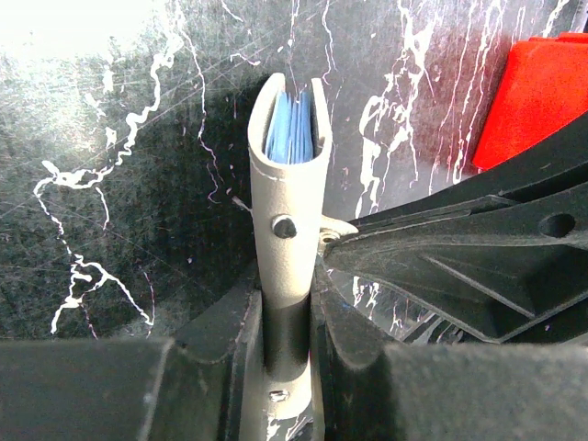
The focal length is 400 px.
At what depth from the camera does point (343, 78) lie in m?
0.18

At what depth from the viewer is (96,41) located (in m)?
0.10

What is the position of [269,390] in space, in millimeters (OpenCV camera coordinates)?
(-8, 57, 132)

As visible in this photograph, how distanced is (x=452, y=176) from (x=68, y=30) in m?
0.28

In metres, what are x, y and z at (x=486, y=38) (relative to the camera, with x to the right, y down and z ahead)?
(0.134, -0.126, 0.274)

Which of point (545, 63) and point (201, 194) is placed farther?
point (545, 63)

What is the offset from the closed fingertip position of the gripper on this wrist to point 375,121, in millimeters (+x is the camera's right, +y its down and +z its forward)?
(45, -70, 58)

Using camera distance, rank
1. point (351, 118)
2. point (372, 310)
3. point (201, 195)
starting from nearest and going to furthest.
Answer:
point (201, 195)
point (351, 118)
point (372, 310)

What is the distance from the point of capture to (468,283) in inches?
5.88

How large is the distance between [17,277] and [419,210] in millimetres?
129

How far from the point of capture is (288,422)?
0.25 m

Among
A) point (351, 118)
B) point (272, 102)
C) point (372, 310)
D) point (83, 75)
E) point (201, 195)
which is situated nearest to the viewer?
point (83, 75)

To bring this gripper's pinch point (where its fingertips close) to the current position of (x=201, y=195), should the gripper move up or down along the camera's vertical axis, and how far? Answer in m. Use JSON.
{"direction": "up", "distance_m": 0.028}

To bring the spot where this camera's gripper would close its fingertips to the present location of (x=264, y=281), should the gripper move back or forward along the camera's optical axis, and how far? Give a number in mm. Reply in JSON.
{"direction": "back", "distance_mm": 42}

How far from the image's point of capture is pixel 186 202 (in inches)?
5.39

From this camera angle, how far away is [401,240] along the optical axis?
14.5cm

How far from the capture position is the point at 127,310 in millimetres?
134

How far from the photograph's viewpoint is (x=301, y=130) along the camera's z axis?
4.16 inches

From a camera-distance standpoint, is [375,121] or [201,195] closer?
[201,195]

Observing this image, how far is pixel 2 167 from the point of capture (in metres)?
0.09

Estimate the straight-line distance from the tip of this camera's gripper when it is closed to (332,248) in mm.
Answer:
22

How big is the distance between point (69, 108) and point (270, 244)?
0.06m

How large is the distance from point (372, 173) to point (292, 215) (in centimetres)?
14.2

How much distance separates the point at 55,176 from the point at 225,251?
0.07 m

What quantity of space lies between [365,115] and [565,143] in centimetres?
9.1

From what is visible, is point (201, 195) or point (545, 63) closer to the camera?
point (201, 195)

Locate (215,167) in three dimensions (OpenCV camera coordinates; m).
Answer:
(-0.028, -0.019, 0.141)
